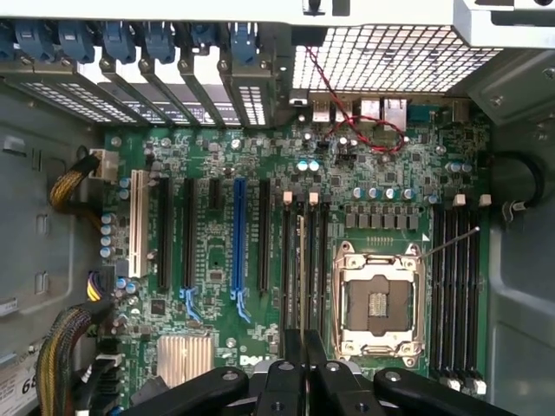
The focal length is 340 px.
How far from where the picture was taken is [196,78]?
0.608ft

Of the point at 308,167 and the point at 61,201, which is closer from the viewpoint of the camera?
the point at 61,201

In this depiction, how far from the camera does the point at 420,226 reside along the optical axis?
0.933ft

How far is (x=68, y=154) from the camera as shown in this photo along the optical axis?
0.824ft

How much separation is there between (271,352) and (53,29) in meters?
0.260

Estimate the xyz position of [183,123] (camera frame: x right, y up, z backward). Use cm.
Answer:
(-7.6, 7.2, -27.7)

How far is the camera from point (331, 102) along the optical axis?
0.882 ft

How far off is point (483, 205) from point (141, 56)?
26.2 centimetres

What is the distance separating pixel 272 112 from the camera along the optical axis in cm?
24.1

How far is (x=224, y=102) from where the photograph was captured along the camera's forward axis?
0.223m

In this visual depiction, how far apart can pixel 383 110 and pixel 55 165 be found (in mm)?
241

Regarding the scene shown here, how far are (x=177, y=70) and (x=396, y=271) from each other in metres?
0.221

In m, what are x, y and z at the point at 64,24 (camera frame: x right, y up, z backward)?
(-0.100, 0.089, -0.159)

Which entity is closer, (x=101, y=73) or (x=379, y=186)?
(x=101, y=73)

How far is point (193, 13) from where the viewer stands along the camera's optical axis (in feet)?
0.437

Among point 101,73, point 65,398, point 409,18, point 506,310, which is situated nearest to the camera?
point 409,18

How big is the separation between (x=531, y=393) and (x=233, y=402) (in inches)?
9.75

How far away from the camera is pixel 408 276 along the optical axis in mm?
281

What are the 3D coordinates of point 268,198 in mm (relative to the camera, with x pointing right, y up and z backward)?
(-7, 11, -281)

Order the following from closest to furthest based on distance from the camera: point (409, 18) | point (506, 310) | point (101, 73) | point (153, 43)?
1. point (409, 18)
2. point (153, 43)
3. point (101, 73)
4. point (506, 310)

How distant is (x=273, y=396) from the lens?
0.088m

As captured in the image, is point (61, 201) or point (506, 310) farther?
point (506, 310)

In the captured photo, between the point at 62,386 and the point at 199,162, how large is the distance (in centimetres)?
18.1
